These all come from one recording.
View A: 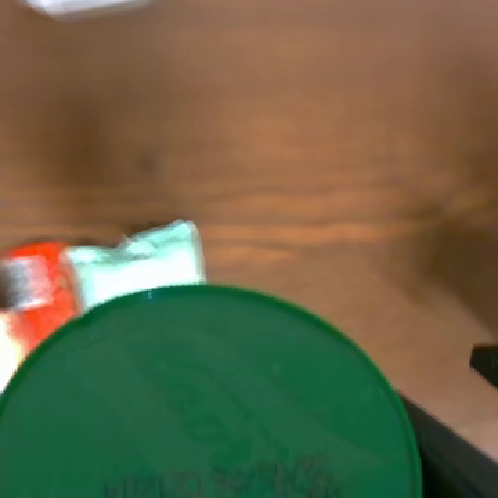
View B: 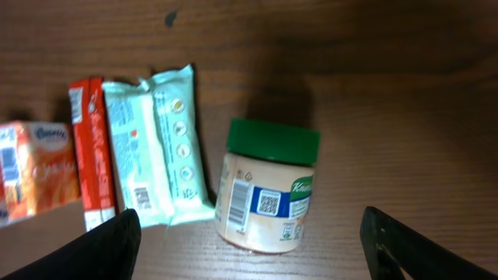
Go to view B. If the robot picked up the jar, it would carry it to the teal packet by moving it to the left in the frame.
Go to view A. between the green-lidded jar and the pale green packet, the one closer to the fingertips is the green-lidded jar.
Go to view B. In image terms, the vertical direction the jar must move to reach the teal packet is up.
